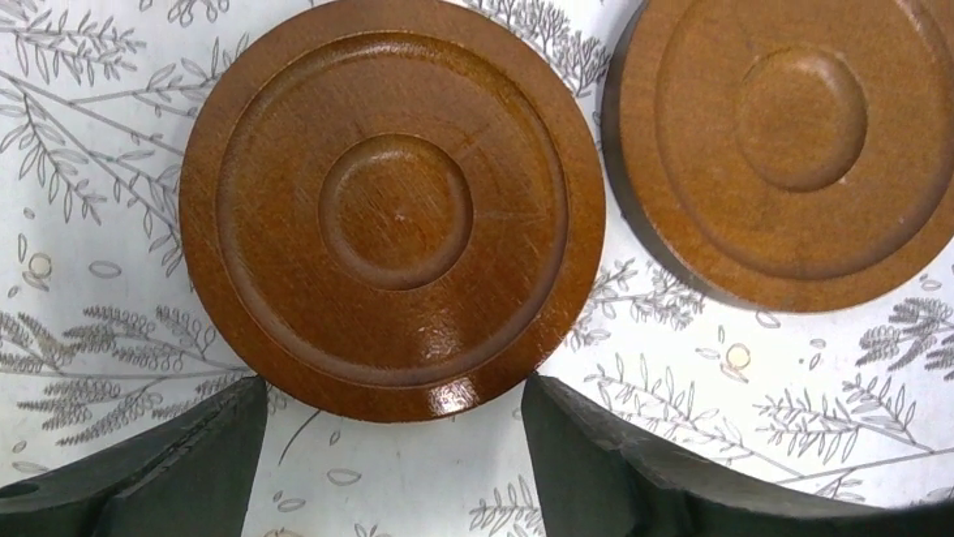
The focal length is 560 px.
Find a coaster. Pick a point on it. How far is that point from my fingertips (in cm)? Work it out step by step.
Where the fingertips would meet: at (401, 389), depth ≈ 14.9 cm
Coaster: at (392, 196), depth ≈ 14.3 cm
Forward = object depth − fingertip depth = 14.3 − 14.9 = -0.6 cm
Right of the fingertips ≈ -0.2 cm
Down from the fingertips ≈ -5.0 cm
Total distance = √(forward² + right² + down²) = √((-0.6)² + (-0.2)² + (-5.0)²) = 5.0 cm
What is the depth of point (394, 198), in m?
0.143
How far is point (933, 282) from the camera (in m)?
0.169
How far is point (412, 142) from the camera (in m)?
0.141
